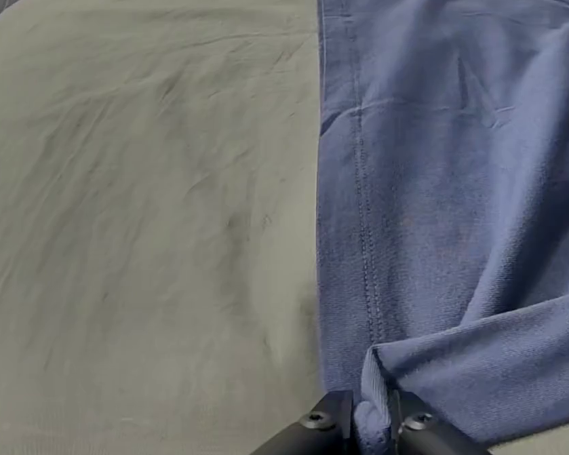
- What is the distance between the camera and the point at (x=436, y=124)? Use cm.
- 17.5cm
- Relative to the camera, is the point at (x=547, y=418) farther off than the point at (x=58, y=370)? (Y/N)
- N
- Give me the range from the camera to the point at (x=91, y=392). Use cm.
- 12.1cm
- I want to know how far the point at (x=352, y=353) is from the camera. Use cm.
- 11.7cm
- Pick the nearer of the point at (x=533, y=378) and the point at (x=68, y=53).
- the point at (x=533, y=378)
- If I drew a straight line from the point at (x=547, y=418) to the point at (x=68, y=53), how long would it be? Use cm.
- 44.2cm
